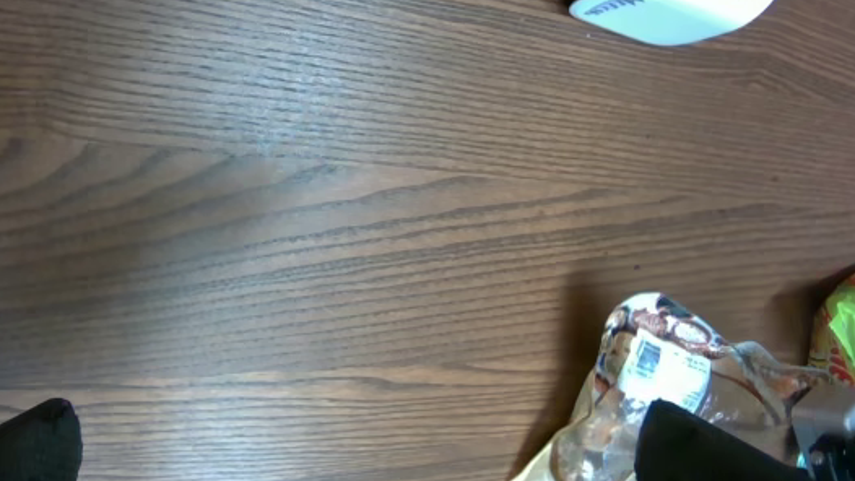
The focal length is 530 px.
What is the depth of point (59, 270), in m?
0.250
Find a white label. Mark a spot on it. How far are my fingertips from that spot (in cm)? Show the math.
Where the fingertips would meet: at (345, 430), depth ≈ 9.5 cm
White label: at (667, 372), depth ≈ 30.1 cm
Ahead = object depth − fingertip depth = 30.1 − 9.5 = 20.6 cm
Right of the fingertips ≈ 18.2 cm
Down from the fingertips ≈ 4.1 cm
Distance = √(ahead² + right² + down²) = √(20.6² + 18.2² + 4.1²) = 27.8 cm
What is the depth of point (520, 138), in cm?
31.3
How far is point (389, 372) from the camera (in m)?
0.326
